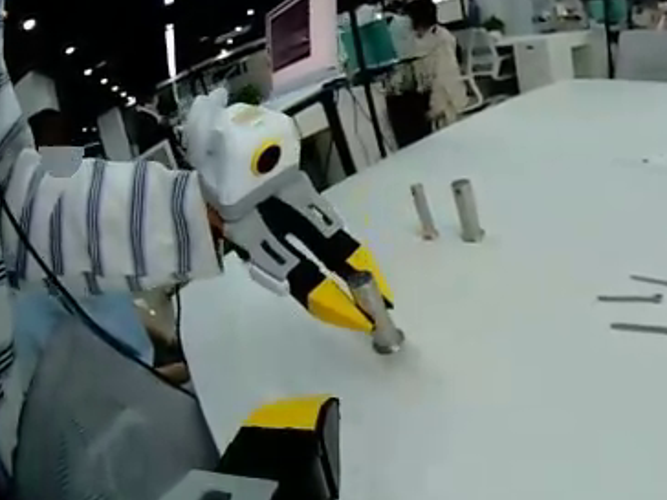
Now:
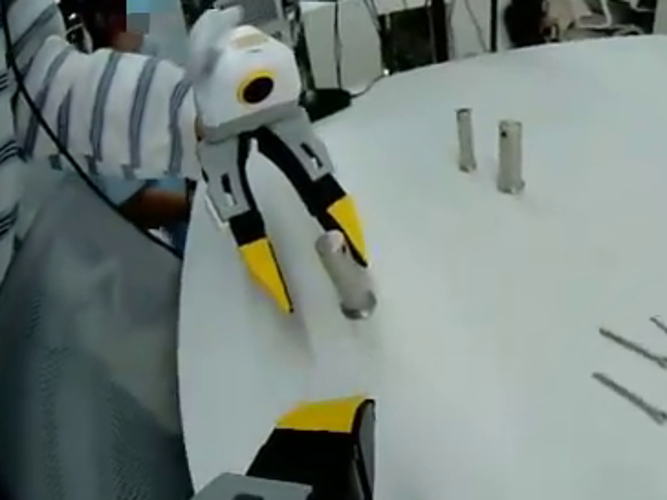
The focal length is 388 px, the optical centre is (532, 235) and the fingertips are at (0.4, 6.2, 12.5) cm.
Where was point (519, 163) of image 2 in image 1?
[475, 215]
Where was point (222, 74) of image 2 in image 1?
[234, 149]
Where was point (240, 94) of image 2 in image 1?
[254, 165]
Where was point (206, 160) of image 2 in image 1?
[236, 235]
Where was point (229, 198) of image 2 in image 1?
[276, 260]
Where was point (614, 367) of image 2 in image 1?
[622, 315]
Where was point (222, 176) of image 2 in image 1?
[261, 243]
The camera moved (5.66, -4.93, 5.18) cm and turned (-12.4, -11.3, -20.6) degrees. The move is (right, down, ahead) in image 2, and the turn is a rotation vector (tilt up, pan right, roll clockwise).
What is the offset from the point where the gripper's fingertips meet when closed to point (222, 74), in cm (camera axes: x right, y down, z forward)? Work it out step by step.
Same point in image 1: (234, 149)
Lens distortion: too large to triangulate
Depth ≈ 16.0 cm
Right of the camera ≈ -18.5 cm
Down from the camera ≈ -9.6 cm
Offset = (right, down, depth) - fingertips = (-18.5, -9.6, 16.0) - (0.4, 6.2, 12.5) = (-18.9, -15.8, 3.5) cm
Between the fingers? no
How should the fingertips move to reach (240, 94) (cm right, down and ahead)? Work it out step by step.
Same point in image 1: (254, 165)
Lens distortion: too large to triangulate
Depth ≈ 17.4 cm
Right of the camera ≈ -17.7 cm
Down from the camera ≈ -8.6 cm
Offset = (right, down, depth) - fingertips = (-17.7, -8.6, 17.4) - (0.4, 6.2, 12.5) = (-18.1, -14.8, 4.9) cm
Between the fingers? no
